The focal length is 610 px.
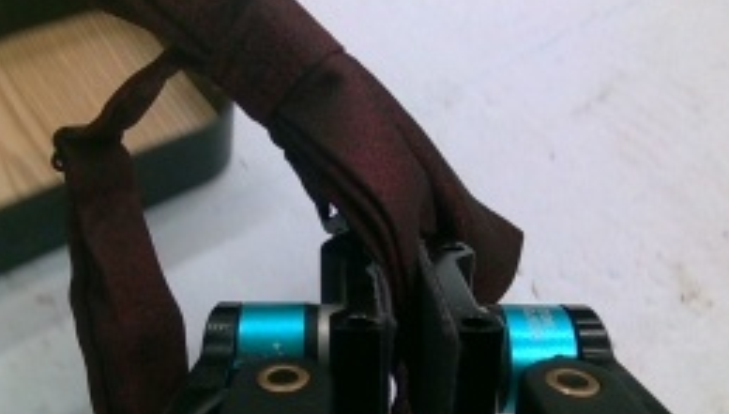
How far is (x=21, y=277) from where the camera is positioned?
18.7 cm

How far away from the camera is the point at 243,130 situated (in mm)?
241

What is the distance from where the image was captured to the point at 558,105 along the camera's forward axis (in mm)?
282

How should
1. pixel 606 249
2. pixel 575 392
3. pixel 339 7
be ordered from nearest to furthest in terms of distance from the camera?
pixel 575 392, pixel 606 249, pixel 339 7

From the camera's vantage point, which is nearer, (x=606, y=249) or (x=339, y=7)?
(x=606, y=249)

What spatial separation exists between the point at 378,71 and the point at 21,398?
0.189 m

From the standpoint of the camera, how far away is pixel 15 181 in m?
0.198

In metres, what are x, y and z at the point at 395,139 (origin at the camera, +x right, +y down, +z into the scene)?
(0.004, -0.010, 0.094)

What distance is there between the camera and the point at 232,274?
0.659ft

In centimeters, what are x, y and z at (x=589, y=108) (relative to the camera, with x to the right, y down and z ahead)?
(10.1, -4.4, 28.5)

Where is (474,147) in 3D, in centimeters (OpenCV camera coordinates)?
(4.5, -2.4, 25.7)

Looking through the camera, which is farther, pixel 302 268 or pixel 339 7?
pixel 339 7

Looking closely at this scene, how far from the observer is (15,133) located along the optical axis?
0.210 m

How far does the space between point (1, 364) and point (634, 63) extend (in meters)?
0.300

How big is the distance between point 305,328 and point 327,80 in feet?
0.117

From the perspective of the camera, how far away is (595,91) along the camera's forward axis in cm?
29.2

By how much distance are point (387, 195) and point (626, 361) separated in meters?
0.152

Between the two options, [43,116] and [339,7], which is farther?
[339,7]

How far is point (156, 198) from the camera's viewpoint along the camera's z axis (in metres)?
0.209

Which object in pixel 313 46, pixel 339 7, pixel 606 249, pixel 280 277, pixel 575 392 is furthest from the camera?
pixel 339 7

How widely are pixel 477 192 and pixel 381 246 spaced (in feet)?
0.507

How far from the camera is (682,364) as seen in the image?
210mm

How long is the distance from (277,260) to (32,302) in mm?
78
